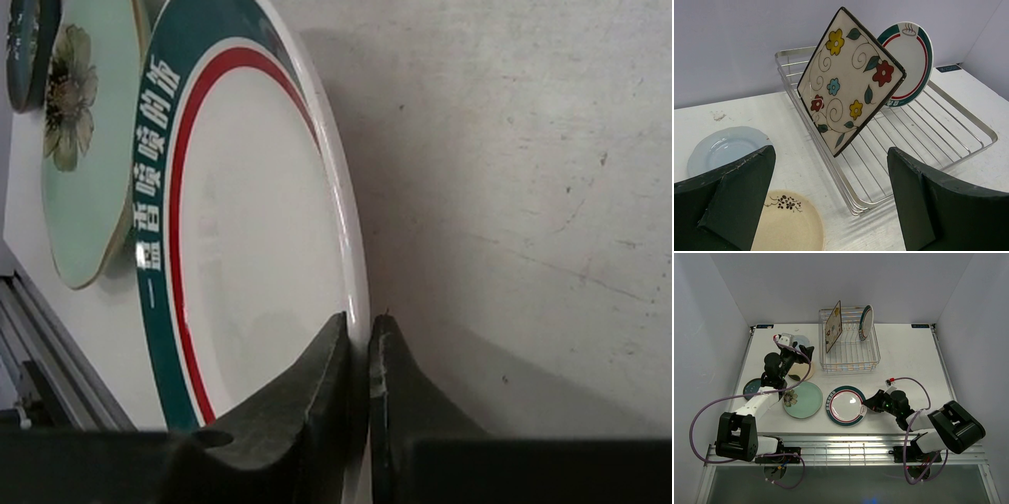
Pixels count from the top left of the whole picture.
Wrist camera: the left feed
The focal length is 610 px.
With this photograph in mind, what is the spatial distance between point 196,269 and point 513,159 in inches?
6.33

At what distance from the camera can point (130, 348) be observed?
1.193 ft

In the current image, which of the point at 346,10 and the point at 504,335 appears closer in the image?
the point at 504,335

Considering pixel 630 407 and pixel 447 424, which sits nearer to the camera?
pixel 447 424

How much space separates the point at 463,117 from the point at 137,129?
15.5 cm

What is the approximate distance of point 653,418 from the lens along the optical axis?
4.68 inches

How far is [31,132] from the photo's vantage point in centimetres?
59.6

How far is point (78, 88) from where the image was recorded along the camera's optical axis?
1.416 feet

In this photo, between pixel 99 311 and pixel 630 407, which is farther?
pixel 99 311

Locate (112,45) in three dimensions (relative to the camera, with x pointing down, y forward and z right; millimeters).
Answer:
(-126, 382, -135)

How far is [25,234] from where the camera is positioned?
1.982 feet

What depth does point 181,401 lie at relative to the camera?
26.5cm

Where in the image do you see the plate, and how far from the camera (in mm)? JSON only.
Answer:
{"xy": [234, 239], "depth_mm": 242}

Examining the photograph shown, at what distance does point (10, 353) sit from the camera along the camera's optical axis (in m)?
0.66

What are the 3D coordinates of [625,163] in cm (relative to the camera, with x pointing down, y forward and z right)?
(-1.9, 12.6, 6.3)

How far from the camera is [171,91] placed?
0.803ft

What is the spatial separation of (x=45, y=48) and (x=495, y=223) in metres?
0.49

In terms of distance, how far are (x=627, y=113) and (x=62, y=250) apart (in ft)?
1.24
